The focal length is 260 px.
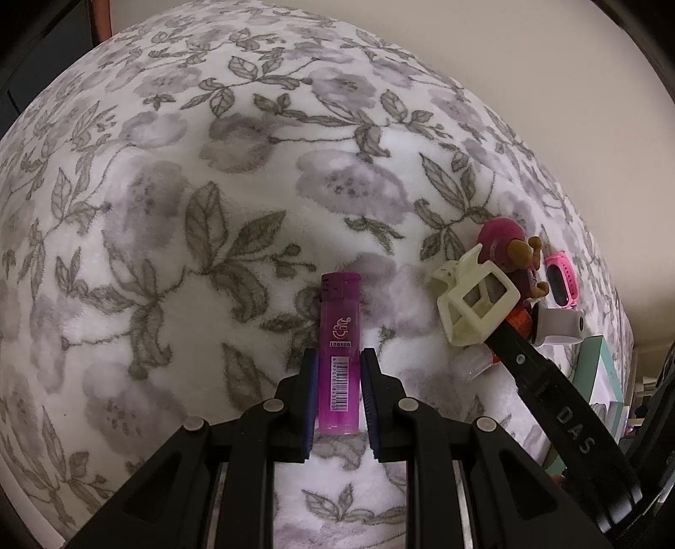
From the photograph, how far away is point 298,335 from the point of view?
0.128 meters

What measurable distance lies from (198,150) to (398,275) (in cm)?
15.3

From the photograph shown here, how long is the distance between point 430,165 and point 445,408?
0.176 meters

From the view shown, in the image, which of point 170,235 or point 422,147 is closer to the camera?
point 170,235

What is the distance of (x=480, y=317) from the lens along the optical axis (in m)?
0.129

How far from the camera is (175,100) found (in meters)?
0.138

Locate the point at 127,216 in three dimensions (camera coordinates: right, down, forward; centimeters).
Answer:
(-12.6, -4.5, 11.3)

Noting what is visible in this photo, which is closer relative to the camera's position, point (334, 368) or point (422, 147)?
point (334, 368)

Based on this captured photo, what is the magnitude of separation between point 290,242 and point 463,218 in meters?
0.131

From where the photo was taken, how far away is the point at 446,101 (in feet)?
0.710

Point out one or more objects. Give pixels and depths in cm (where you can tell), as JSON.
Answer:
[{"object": "toy dog", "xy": [513, 254], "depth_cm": 14.1}, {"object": "cream hair clip", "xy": [477, 304], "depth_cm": 13.3}, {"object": "purple lighter", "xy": [340, 355], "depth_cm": 11.5}, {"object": "pink fitness band", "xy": [561, 281]}, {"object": "white cylinder", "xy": [561, 325]}, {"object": "floral blanket", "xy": [177, 211], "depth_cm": 12.2}]

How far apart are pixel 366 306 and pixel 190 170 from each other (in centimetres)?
13.5

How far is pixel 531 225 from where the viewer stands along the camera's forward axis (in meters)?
0.201

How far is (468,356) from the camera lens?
147mm

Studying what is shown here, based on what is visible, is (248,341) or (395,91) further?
(395,91)

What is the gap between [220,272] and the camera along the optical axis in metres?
0.124

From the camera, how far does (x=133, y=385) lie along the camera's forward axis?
98mm

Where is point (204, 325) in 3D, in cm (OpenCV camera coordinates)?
(-6.6, 1.8, 11.6)
